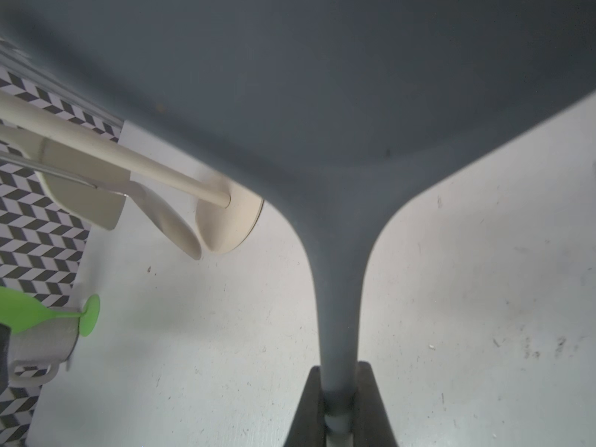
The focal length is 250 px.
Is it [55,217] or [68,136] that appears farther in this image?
[55,217]

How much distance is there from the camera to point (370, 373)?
8.0cm

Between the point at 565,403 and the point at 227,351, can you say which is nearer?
the point at 565,403

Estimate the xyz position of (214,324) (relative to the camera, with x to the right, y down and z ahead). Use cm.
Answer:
(-9.8, 11.3, 30.4)

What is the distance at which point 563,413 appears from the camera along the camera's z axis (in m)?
0.128

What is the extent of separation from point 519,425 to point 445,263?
0.326ft

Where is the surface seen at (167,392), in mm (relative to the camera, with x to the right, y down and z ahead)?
(-162, 197, 319)

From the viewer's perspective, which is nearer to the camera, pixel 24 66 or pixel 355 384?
pixel 355 384

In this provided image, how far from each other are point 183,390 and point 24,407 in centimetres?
49.3

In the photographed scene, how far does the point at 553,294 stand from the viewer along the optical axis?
143 millimetres

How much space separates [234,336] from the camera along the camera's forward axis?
0.280 m

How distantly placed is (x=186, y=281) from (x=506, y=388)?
13.88 inches

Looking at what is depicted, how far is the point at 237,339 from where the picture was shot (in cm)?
27.8

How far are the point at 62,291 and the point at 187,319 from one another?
0.527m

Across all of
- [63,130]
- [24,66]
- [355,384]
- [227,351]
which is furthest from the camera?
[24,66]

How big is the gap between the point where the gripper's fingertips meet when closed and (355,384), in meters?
0.022

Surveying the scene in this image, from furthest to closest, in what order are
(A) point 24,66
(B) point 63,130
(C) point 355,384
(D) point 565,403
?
(A) point 24,66
(B) point 63,130
(D) point 565,403
(C) point 355,384

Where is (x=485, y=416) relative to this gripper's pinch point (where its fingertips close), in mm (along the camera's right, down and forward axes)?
(107, 62, 55)

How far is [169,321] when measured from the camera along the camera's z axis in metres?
0.352

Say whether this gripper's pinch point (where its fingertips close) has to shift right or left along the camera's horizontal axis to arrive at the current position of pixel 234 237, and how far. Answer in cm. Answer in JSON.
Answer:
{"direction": "left", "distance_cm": 9.1}

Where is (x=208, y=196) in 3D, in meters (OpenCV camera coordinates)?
(-0.110, -0.030, 0.325)

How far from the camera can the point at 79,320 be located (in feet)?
1.717

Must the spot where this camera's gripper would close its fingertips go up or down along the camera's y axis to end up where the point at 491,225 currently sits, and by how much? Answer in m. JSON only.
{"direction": "up", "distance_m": 0.053}

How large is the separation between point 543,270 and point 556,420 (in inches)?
3.22

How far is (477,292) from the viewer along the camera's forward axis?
6.54 inches

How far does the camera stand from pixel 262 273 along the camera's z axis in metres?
0.282

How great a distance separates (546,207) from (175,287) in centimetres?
40.9
